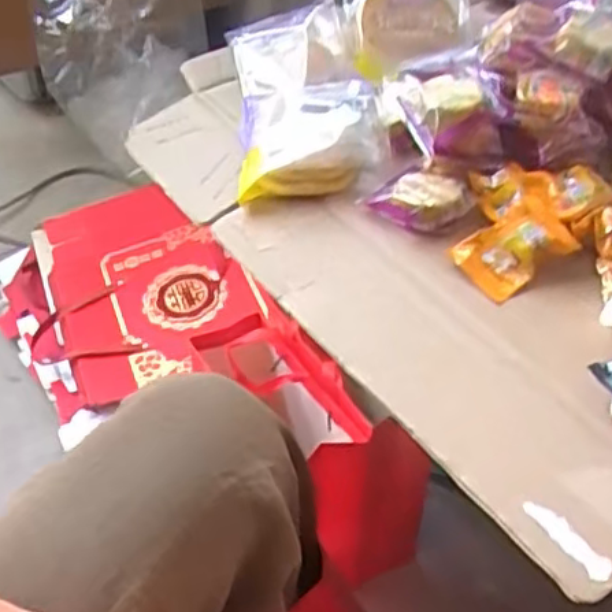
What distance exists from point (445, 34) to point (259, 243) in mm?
238

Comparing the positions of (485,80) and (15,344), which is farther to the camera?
(15,344)

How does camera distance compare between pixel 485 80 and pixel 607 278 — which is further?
pixel 485 80

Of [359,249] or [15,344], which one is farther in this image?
[15,344]

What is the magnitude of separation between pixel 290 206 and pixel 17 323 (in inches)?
26.30

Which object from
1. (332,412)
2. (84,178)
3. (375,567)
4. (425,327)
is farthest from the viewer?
(84,178)

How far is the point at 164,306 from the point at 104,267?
129mm

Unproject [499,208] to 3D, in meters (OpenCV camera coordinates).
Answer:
(0.119, -0.060, 0.496)

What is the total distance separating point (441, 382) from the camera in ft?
1.368

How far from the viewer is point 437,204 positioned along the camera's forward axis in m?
0.489

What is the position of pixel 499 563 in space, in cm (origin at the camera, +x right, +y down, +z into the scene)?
(20.9, 27.9, 85.5)

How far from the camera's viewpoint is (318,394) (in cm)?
70.3

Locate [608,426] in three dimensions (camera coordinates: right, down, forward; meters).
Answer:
(0.146, 0.059, 0.387)

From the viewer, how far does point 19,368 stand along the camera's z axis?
1025 mm

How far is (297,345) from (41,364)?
422 mm

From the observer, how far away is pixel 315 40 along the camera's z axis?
607 mm

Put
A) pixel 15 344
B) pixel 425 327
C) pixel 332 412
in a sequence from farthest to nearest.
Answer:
pixel 15 344, pixel 332 412, pixel 425 327

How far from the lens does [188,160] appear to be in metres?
0.588

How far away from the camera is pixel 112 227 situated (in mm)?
1139

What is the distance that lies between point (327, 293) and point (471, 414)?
4.71 inches

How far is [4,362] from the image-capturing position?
1028mm

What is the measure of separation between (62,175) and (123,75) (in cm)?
20.6

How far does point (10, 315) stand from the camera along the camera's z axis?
3.533ft
